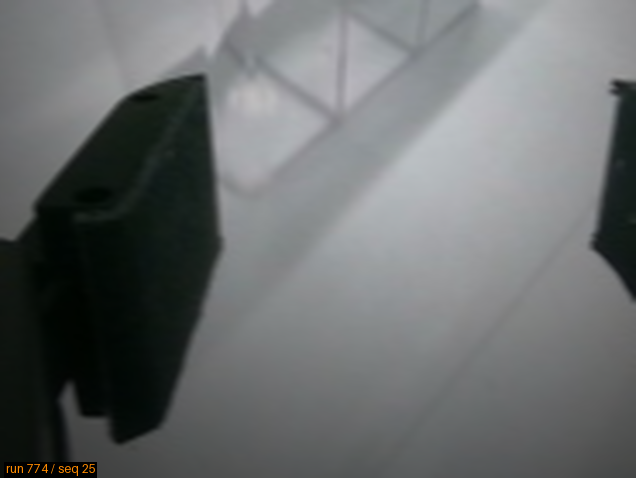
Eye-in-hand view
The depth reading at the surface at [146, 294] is 8 centimeters.
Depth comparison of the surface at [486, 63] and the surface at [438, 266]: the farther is the surface at [486, 63].
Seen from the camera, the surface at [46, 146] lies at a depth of 24 centimeters.
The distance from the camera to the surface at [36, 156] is 24 centimeters.
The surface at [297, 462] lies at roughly 19 centimeters from the camera.
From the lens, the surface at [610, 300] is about 21 centimeters away.
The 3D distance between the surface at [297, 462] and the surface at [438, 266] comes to 7 centimeters.
